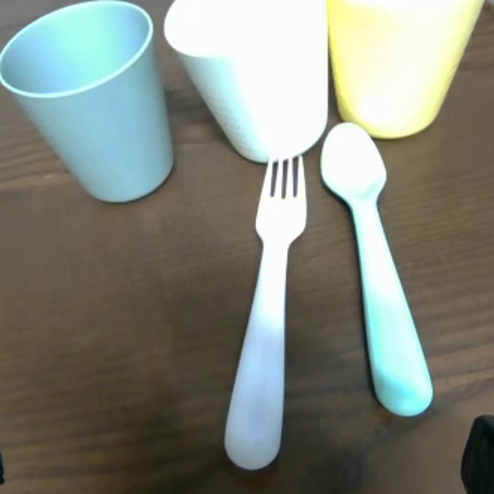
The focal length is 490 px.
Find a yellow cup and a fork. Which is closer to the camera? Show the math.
Yellow cup: pixel (395, 38), depth ≈ 21.7 cm
Fork: pixel (256, 409), depth ≈ 19.2 cm
Comparison: 19.2 < 21.7
Closer: fork
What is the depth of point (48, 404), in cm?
21.7
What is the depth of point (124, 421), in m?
0.207
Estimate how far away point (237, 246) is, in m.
0.252
